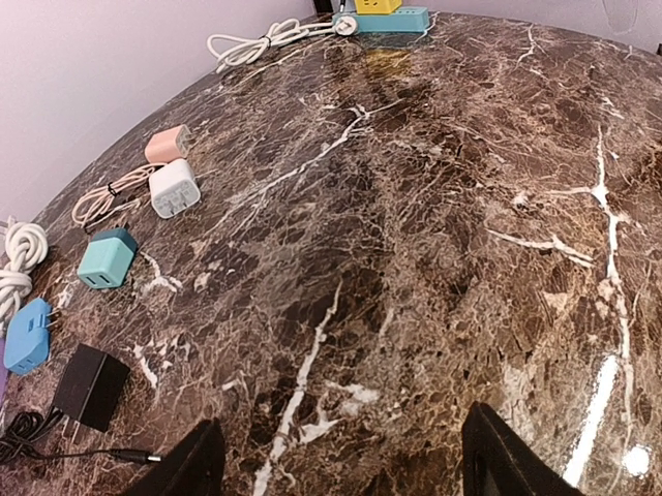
If every pixel's y were replaced by height minus y, which side would the connector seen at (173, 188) land on, right or left? -> left
Turning the picture 90 degrees anticlockwise into portrait, which half would hold the light-blue plug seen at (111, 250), the top or bottom? -> bottom
